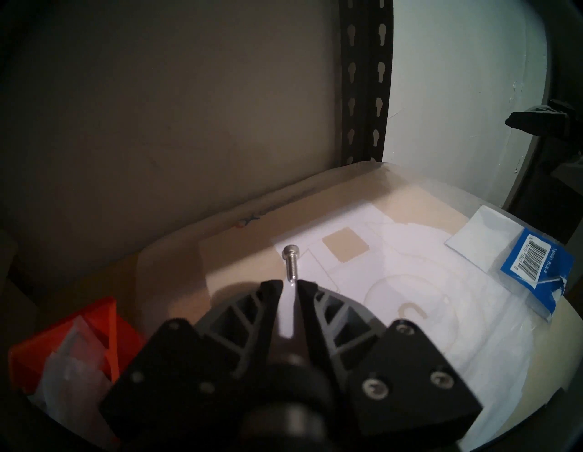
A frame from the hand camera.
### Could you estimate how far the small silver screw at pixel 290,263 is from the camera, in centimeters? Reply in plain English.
Maybe 13.2 cm.

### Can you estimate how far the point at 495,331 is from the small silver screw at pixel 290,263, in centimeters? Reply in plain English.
About 11.3 cm apart.

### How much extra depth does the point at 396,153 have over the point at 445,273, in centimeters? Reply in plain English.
Roughly 23.4 cm.

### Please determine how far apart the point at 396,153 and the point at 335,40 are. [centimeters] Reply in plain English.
The distance is about 20.7 cm.

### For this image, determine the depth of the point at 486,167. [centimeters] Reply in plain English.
Close to 55.8 cm.

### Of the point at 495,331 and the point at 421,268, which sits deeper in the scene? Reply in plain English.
The point at 421,268 is the farther one.

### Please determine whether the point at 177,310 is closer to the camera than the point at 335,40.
yep

